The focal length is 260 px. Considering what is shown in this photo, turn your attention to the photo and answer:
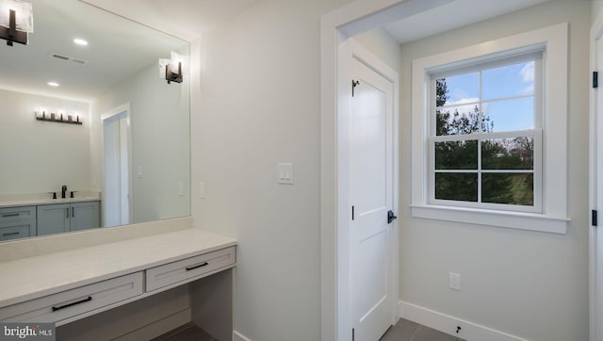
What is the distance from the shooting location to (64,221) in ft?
5.64

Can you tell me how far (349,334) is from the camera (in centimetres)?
152

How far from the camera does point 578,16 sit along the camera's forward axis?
1.66m

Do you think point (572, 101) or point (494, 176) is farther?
point (494, 176)

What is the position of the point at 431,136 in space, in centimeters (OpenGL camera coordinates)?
(114, 30, -234)

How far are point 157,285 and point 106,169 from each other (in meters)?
1.00

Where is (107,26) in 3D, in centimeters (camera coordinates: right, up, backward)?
(-140, 104, -191)

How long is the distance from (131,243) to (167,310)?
0.69m

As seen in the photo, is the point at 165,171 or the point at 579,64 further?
the point at 165,171

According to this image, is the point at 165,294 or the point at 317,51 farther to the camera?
the point at 165,294

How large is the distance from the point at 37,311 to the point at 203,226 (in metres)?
1.14

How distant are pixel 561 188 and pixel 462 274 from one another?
35.3 inches

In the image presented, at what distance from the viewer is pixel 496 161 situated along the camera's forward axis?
205cm

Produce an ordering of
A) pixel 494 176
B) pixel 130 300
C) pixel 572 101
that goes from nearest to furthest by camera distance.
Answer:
pixel 130 300, pixel 572 101, pixel 494 176

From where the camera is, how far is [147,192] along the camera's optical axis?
2.16 m

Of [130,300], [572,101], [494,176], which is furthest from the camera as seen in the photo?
[494,176]

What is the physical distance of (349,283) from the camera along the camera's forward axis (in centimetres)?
150

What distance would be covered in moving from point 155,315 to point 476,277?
8.22 feet

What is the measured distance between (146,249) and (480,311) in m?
2.46

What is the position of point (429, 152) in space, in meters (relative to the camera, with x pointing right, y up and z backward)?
(1.13, 0.16, -2.34)

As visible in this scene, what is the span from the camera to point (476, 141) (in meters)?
2.13

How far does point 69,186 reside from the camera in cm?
177

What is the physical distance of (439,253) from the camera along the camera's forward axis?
7.23 feet
